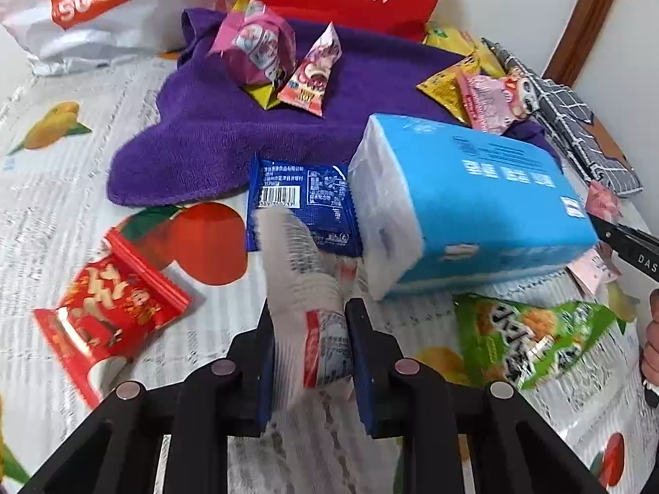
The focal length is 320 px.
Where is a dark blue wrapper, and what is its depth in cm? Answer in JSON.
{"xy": [317, 193], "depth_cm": 16.5}
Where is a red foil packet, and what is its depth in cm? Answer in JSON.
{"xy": [117, 300], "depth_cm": 11.0}
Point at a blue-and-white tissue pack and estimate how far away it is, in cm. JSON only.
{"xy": [453, 205], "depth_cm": 12.5}
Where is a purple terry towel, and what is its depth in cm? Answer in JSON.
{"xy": [197, 152], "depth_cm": 15.5}
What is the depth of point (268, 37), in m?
0.195
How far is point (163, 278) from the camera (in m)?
0.131
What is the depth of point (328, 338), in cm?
9.4
